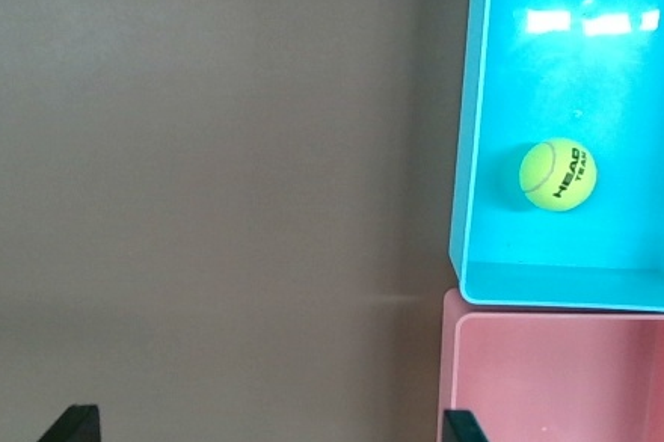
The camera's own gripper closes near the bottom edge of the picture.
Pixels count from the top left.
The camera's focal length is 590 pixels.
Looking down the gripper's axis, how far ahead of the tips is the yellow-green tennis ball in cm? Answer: The forward offset of the yellow-green tennis ball from the gripper's fingertips along the approach axis is 34.8 cm.
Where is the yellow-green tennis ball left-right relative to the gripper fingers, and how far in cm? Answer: The sideways correction needed to align the end effector with the yellow-green tennis ball is 22.5 cm right.
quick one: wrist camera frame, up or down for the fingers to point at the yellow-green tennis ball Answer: In the camera picture, the vertical way to aim at the yellow-green tennis ball is up.
